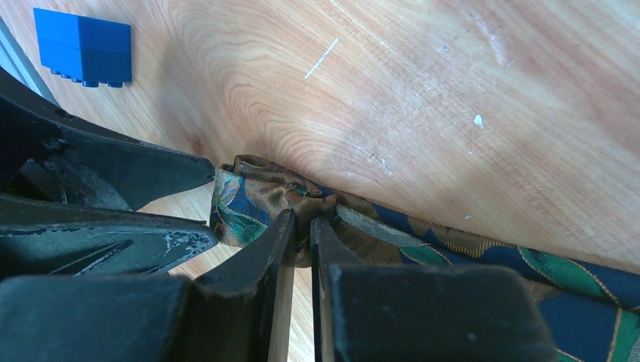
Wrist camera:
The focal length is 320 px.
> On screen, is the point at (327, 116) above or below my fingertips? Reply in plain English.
In the photo, the point at (327, 116) is above the fingertips.
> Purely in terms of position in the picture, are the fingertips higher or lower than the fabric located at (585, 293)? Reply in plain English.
In the picture, the fingertips appear higher than the fabric located at (585, 293).
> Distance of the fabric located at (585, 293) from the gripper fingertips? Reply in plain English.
Measured from the fingertips, the fabric is 10.4 cm away.
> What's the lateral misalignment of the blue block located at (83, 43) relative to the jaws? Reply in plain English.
Compared with the fingertips, the blue block located at (83, 43) sits off to the side by 14.0 cm to the left.
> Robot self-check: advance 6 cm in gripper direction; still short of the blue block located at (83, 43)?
Yes.
